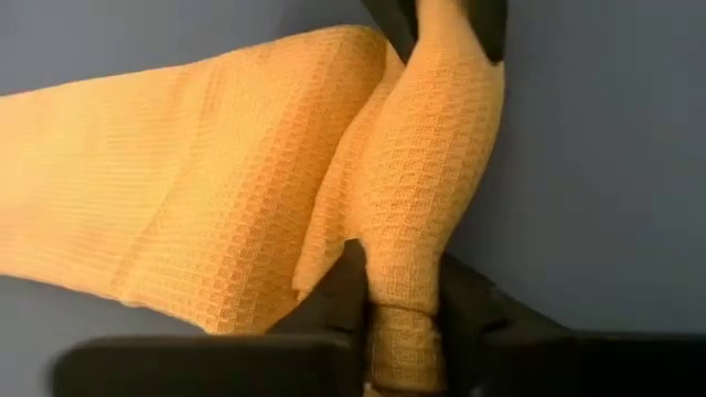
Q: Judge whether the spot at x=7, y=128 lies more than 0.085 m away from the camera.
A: yes
